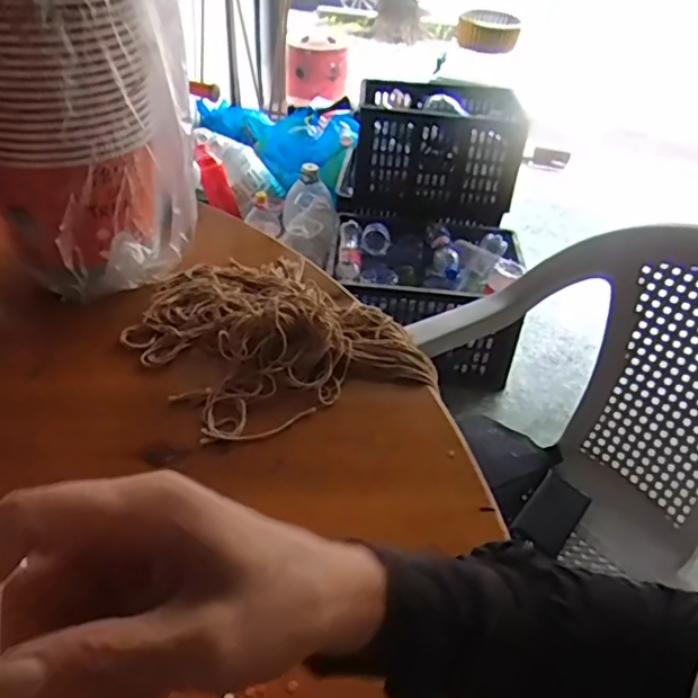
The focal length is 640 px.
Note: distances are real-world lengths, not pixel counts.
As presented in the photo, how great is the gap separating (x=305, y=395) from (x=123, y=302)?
0.687ft

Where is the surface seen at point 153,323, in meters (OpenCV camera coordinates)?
(-0.174, -0.023, 0.567)

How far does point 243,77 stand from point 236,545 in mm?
2608

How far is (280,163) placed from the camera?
2.192m

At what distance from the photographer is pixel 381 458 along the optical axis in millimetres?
479

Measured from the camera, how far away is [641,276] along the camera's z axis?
853mm

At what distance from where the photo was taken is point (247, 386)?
1.695 feet

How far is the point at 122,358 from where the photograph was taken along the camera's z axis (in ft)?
1.760

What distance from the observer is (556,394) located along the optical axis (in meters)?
1.648

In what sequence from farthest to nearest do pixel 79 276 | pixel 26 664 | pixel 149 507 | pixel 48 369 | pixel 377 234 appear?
pixel 377 234, pixel 79 276, pixel 48 369, pixel 149 507, pixel 26 664

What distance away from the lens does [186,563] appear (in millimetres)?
193

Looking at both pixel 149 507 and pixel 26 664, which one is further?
pixel 149 507

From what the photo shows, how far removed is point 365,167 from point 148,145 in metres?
1.229

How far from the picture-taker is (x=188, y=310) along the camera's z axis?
0.581 meters

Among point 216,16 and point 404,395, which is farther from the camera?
point 216,16

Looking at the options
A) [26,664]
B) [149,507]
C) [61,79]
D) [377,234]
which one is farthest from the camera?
[377,234]

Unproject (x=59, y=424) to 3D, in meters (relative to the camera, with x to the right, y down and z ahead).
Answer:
(-0.215, 0.056, 0.473)

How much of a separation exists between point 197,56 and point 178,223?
201.7cm

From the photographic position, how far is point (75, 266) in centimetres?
57.3

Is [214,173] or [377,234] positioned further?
[214,173]

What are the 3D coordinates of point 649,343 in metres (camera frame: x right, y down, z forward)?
(0.407, -0.007, 0.866)

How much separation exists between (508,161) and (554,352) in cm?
54.7

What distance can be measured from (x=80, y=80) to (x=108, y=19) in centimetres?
4.9
